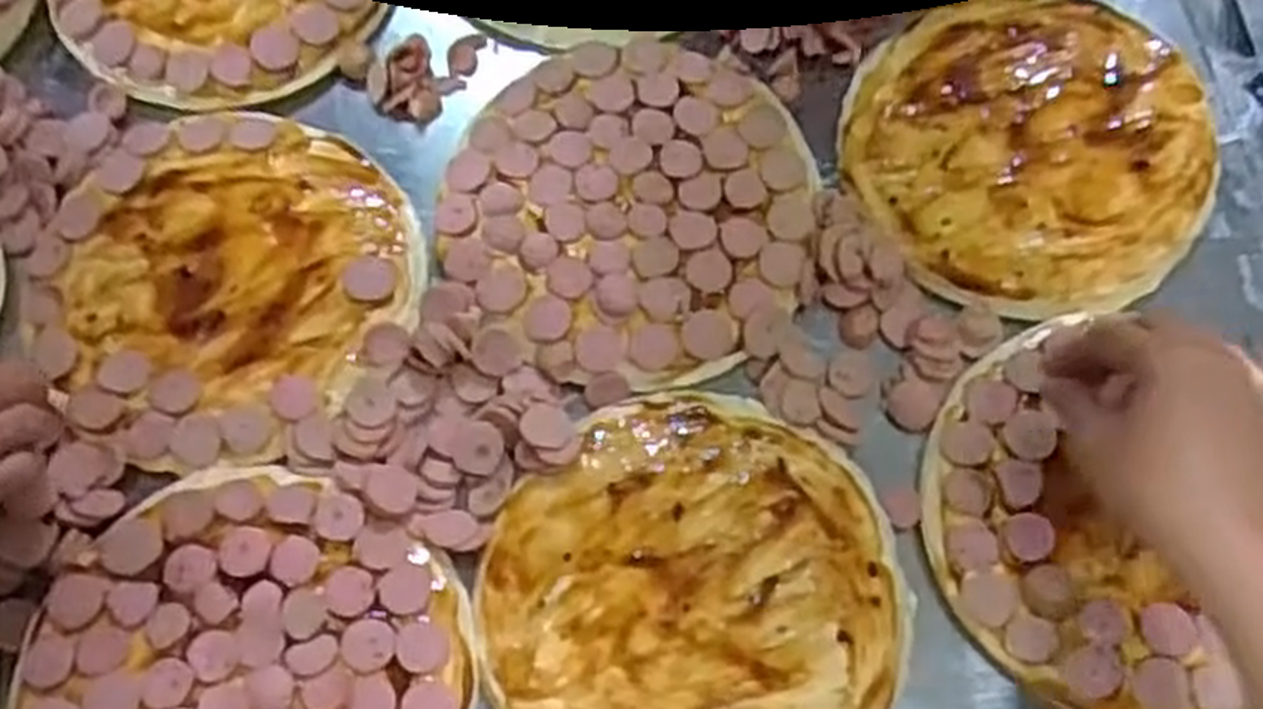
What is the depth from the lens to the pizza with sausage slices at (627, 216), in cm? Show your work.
Opposite edges: (434, 216), (814, 218)
True size across the view ≈ 20.3 cm
Apparent size = √((814 − 434)² + (218 − 216)²) = 380 px
Focal length ≈ 1180 px
Distance = focal length × true size / apparent size = 1180 × 20.3 / 380 = 63.0 cm
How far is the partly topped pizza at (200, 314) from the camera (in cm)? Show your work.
Opposite edges: (27, 294), (424, 292)
True size across the view ≈ 20.6 cm
Apparent size = √((424 − 27)² + (294 − 292)²) = 397 px
Distance = focal length × true size / apparent size = 1180 × 20.6 / 397 = 61.2 cm
